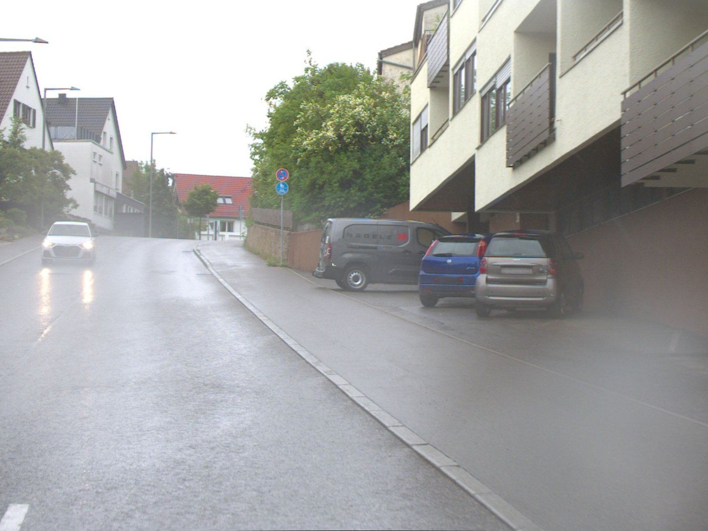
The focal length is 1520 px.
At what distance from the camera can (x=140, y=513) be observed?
8572mm

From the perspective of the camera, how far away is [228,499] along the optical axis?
29.6 ft

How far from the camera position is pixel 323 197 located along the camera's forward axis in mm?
51334

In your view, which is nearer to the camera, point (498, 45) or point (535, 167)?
point (535, 167)

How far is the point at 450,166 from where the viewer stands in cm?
4061

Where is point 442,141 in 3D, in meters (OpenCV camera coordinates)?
(2.48, -3.44, 42.26)

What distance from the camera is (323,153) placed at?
169 feet

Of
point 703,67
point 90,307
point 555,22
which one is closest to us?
point 703,67

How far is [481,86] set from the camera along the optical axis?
35.8 m

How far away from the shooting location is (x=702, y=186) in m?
20.0

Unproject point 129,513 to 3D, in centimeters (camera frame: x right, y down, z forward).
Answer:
(-127, 140, 861)

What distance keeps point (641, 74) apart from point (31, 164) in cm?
6299

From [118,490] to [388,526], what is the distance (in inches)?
83.1

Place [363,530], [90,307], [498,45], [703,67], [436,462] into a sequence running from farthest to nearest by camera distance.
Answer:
1. [498,45]
2. [90,307]
3. [703,67]
4. [436,462]
5. [363,530]

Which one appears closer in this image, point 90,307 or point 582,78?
point 582,78

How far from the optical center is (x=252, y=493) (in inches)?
366

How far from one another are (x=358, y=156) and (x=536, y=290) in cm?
2383

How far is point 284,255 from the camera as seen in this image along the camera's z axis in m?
55.6

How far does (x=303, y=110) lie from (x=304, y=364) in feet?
115

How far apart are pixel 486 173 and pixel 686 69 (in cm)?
1317

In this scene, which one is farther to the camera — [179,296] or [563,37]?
[179,296]

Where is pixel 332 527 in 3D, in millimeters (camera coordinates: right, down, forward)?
(-119, 1406, 8207)

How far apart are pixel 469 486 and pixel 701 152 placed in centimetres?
867
